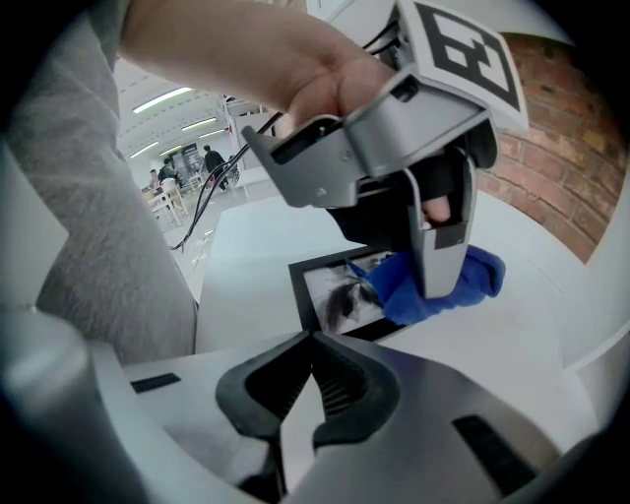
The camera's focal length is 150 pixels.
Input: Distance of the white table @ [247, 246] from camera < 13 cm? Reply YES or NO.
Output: NO.
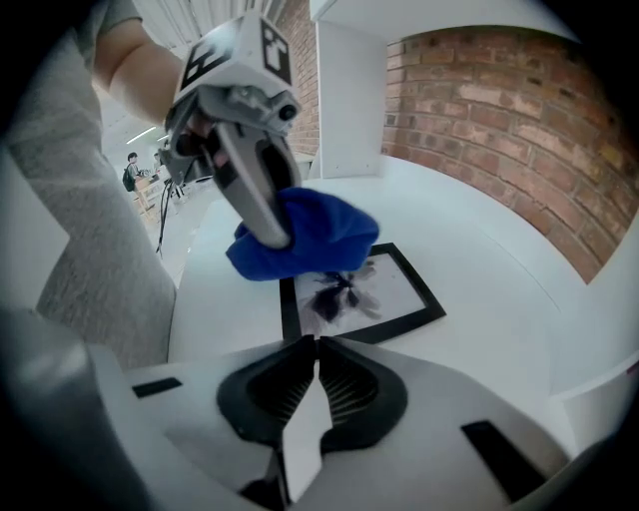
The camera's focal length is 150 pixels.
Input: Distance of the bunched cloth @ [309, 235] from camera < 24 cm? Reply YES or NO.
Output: YES.
